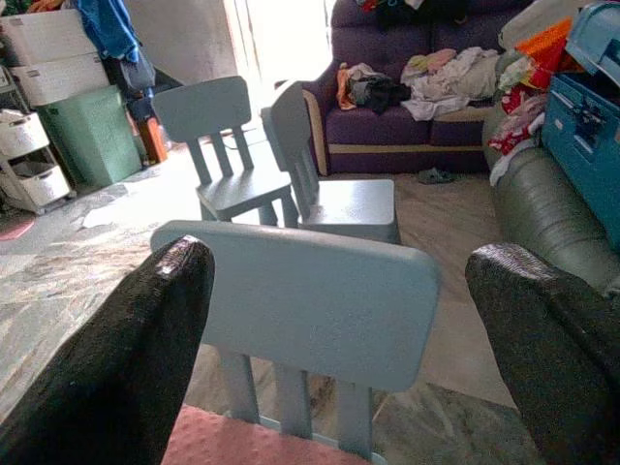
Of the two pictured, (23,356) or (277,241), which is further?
(23,356)

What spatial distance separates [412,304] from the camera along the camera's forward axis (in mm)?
360

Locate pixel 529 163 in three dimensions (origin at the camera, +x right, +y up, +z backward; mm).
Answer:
(529, 159, -941)

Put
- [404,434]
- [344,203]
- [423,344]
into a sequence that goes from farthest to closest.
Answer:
1. [344,203]
2. [404,434]
3. [423,344]

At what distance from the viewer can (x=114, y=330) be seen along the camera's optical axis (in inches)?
2.46

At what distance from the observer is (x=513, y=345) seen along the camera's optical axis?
0.083 metres

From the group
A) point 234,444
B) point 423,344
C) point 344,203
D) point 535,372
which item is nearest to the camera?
point 535,372

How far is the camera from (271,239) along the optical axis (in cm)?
39.6

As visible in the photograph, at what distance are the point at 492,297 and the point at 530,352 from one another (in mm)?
16

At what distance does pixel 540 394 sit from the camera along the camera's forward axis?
0.245ft

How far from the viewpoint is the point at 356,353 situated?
0.406 m

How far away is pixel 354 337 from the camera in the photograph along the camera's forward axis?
39.7 cm

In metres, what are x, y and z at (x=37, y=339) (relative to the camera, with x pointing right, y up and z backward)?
(-0.853, -0.345, -1.237)

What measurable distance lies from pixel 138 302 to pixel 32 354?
4.675 ft

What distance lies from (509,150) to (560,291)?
1.095 m

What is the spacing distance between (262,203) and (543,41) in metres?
0.903

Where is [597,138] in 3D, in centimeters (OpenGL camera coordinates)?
(49.7, 15.8, -67.7)

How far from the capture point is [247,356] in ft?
1.801

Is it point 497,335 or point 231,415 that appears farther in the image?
point 231,415

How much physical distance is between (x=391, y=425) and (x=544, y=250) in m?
0.493

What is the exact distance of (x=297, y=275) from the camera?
39.2 centimetres

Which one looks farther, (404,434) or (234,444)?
(404,434)

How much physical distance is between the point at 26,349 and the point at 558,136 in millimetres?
1555
